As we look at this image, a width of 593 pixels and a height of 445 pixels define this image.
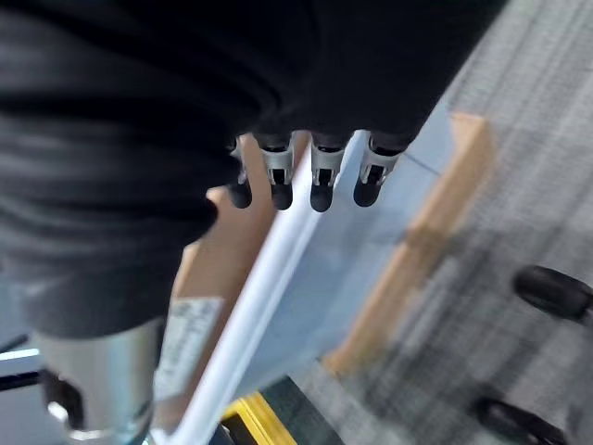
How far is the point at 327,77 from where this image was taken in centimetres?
7.9

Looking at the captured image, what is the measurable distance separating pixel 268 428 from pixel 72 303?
659 mm

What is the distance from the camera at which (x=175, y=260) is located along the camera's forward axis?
85 mm

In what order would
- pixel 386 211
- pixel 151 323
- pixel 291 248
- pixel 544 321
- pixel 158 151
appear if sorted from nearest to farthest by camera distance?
pixel 158 151 → pixel 151 323 → pixel 291 248 → pixel 386 211 → pixel 544 321

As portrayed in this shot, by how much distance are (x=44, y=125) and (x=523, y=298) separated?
0.68m

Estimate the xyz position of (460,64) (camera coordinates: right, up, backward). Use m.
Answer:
(0.053, 0.051, -0.087)

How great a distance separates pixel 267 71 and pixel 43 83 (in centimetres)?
4.2

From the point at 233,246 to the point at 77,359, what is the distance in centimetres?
15.0

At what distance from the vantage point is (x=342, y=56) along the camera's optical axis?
0.240 feet

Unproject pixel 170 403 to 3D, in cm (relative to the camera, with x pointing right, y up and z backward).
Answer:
(-11.5, -17.4, -30.4)

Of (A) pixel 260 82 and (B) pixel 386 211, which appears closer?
(A) pixel 260 82

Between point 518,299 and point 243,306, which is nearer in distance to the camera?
point 243,306

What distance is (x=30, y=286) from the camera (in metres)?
0.07

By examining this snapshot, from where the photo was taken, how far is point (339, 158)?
0.516 feet

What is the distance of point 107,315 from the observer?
0.08 metres

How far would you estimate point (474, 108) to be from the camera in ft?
1.92

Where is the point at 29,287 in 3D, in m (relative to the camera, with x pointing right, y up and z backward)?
(-0.065, -0.013, -0.075)

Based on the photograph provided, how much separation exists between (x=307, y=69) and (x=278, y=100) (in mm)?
10

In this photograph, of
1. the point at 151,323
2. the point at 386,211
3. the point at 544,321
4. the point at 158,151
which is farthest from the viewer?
the point at 544,321

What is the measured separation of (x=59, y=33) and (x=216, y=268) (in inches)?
8.25

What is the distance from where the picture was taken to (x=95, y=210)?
66 millimetres

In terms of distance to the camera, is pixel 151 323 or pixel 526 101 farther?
pixel 526 101

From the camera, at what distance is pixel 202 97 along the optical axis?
6.0cm
